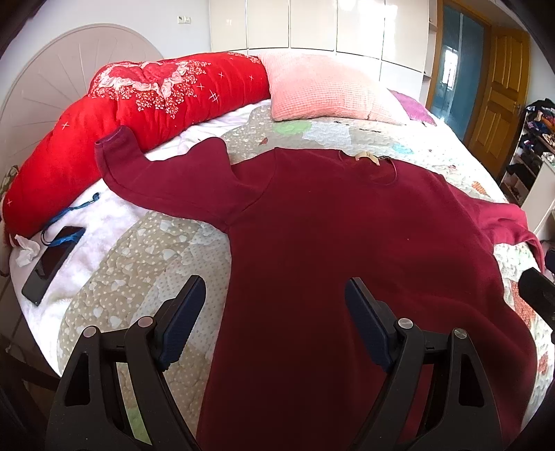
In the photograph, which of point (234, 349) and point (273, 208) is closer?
point (234, 349)

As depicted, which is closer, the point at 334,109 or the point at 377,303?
the point at 377,303

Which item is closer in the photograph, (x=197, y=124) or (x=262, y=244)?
(x=262, y=244)

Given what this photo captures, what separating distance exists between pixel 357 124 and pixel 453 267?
426 millimetres

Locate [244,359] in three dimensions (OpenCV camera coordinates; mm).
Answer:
(-21, 94, 131)

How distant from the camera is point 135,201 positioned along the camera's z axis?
0.894 feet

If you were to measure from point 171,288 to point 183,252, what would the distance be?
4.5 cm

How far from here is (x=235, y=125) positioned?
476mm

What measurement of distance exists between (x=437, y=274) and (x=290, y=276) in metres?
0.16

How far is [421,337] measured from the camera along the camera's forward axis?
0.06 meters

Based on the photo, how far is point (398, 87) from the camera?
1422 mm

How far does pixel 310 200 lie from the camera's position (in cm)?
25.2

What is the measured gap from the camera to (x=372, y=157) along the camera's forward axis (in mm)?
332

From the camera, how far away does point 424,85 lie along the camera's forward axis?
159.6 cm

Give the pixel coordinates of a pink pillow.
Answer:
[323,90]

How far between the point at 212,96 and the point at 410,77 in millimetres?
1959

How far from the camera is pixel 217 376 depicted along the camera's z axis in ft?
0.40

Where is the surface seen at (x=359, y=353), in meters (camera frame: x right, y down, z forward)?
(0.063, 0.092, 0.129)

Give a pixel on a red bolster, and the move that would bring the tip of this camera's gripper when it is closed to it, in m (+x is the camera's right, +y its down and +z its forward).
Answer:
[139, 104], offset (-0.266, -0.277, 0.177)

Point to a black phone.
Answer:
(52,264)
